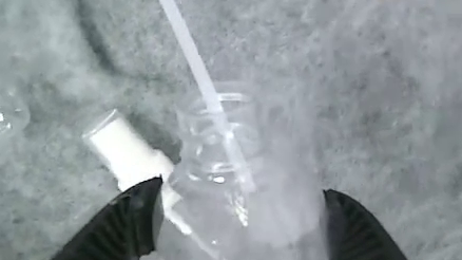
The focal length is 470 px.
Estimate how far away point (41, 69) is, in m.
0.187
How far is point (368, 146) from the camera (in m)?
0.205
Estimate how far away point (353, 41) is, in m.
0.185
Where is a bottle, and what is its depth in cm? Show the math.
Pixel: (243, 254)
Endpoints: (156, 229), (324, 229)
Apparent size = 324 - 156 = 168 px
Physical size ~ 4.3 cm
Depth = focal length * physical size / apparent size = 470 * 4.3 / 168 = 12.0 cm
